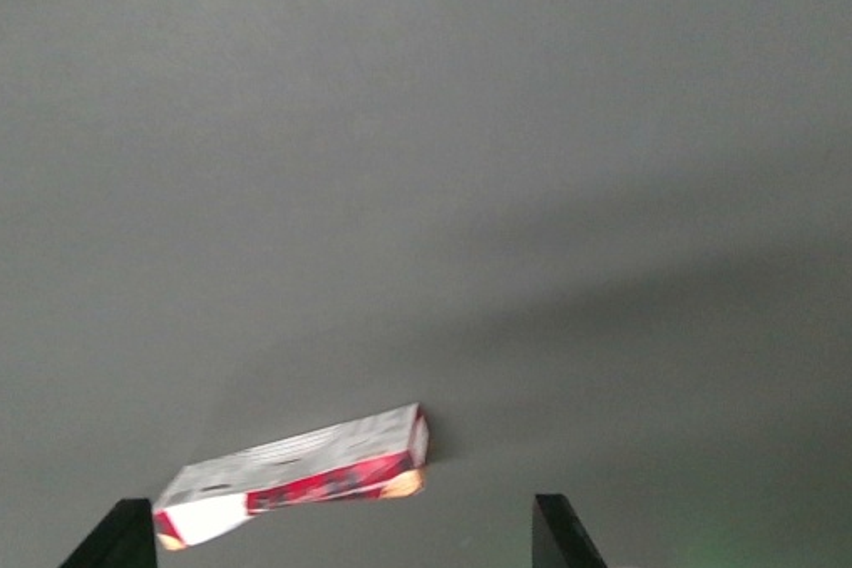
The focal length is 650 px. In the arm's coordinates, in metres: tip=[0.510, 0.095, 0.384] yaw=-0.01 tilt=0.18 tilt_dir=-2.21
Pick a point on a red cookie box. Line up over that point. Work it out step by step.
Red cookie box: at (295, 478)
Going straight down, the gripper lands at: (418, 210)
Gap right in the picture: about -0.095 m
Gap up in the picture: about -0.205 m
Picture right, in the arm's axes = (cos(yaw), sin(yaw)) = (cos(-0.01), sin(-0.01)) = (1.000, -0.010)
Picture up, in the arm's axes = (-sin(yaw), cos(yaw)) = (0.010, 1.000)
Move = gap right * picture right + gap up * picture up = -0.095 * (1.000, -0.010) + (-0.205) * (0.010, 1.000) = (-0.097, -0.204) m
Target = tip + move = (0.510, 0.095) + (-0.097, -0.204) = (0.413, -0.109) m
Distance to move = sqrt((-0.097)^2 + (-0.204)^2) = 0.226 m
Already lined up (within 0.02 m)? 0.226 >= 0.02, so no
